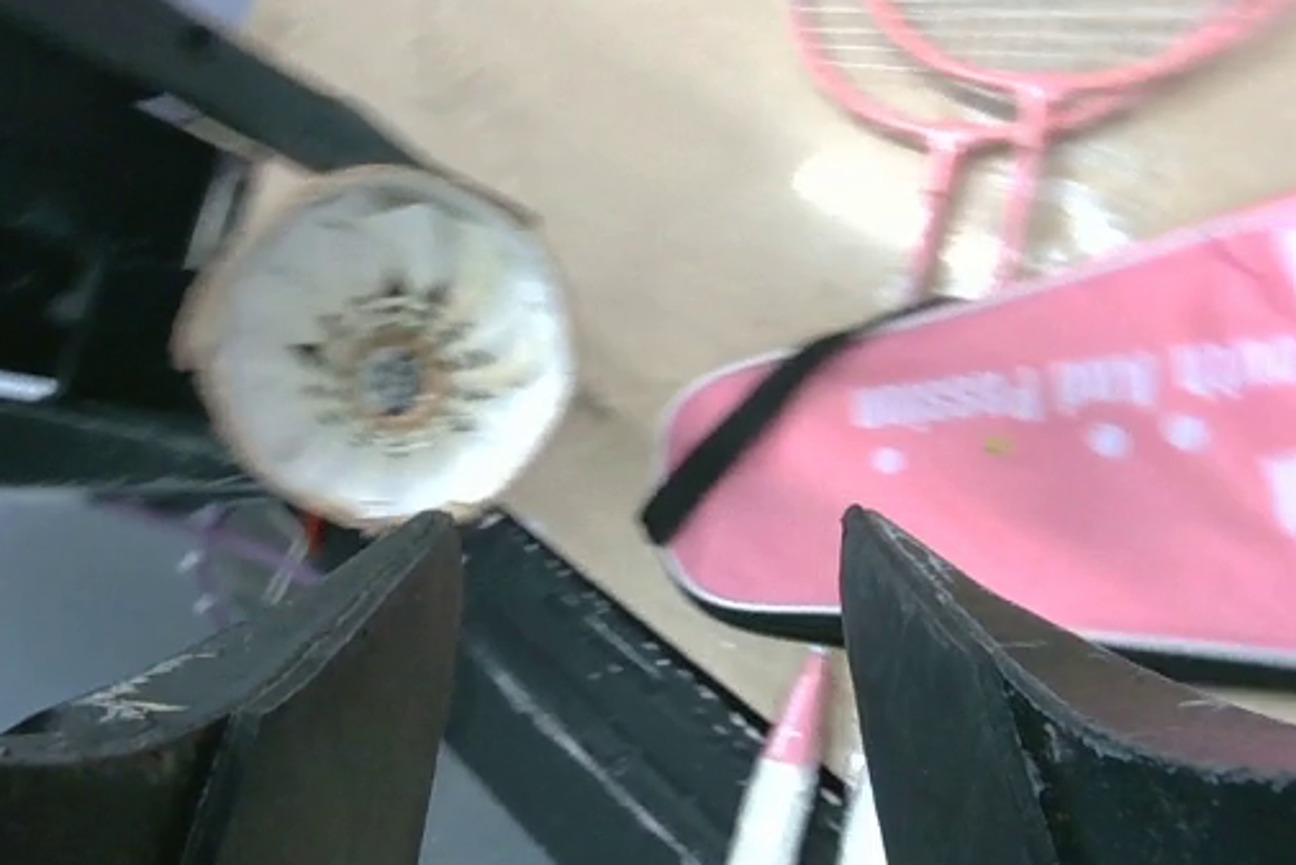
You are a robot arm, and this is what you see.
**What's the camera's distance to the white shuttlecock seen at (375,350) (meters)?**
approx. 0.204 meters

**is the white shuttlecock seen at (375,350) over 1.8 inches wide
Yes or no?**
yes

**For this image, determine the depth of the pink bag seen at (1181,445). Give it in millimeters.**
approx. 339 millimeters

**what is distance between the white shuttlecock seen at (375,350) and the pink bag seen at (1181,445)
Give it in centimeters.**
approx. 27.1 centimeters

